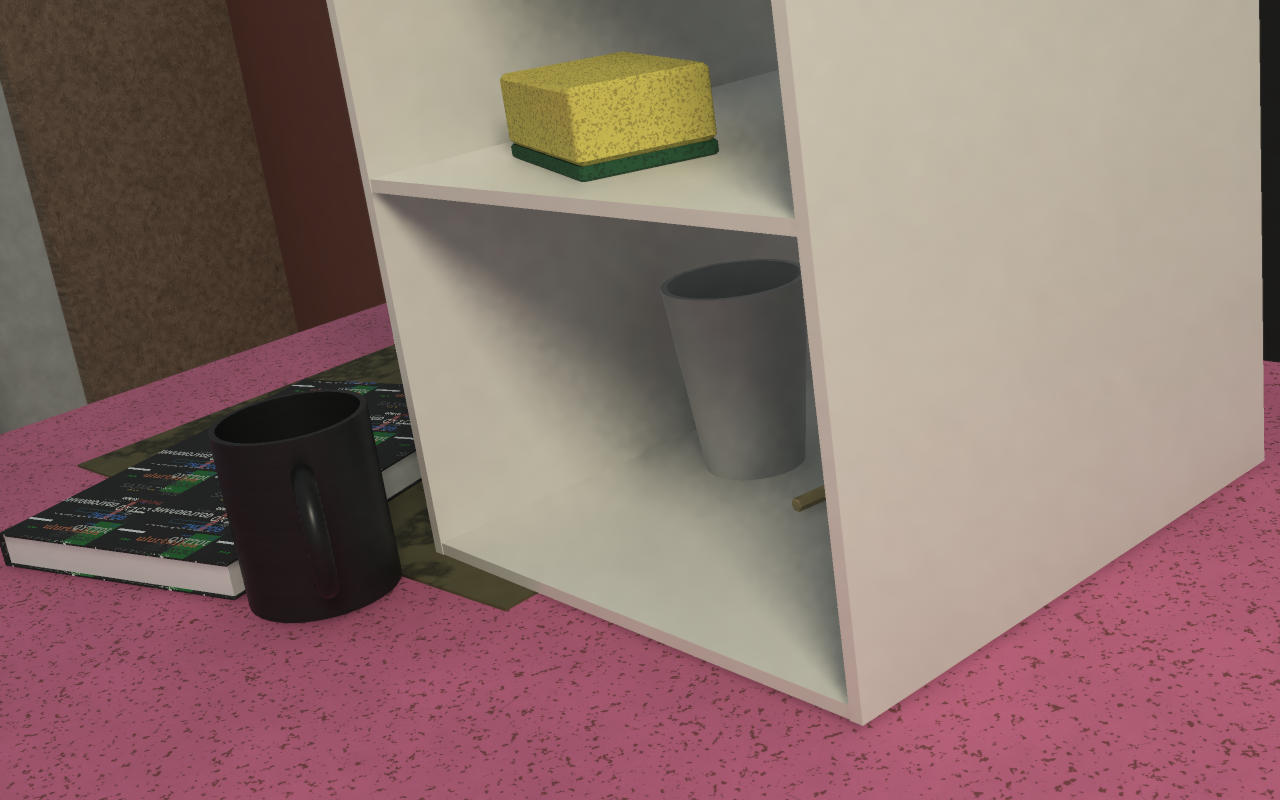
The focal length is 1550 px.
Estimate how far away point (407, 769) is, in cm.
55.8
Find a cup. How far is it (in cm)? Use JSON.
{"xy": [743, 363], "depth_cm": 72.6}
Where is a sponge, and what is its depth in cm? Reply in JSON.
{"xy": [610, 114], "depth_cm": 59.3}
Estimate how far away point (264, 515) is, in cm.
66.9
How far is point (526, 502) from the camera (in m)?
0.762
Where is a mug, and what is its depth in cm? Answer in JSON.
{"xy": [305, 489], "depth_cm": 63.9}
